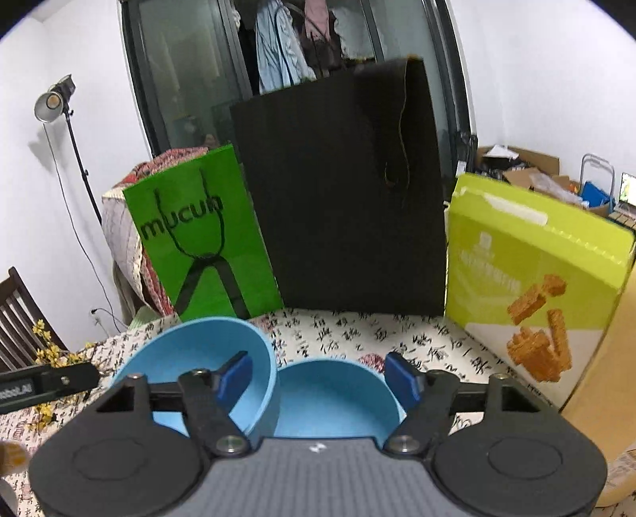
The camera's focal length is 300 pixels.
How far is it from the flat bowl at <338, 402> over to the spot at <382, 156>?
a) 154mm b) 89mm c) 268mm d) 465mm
c
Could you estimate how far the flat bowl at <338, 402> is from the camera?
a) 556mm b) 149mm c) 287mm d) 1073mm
c
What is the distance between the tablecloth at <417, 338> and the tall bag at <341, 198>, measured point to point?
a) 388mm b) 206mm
b
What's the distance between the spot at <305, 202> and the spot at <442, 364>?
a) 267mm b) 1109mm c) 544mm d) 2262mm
a
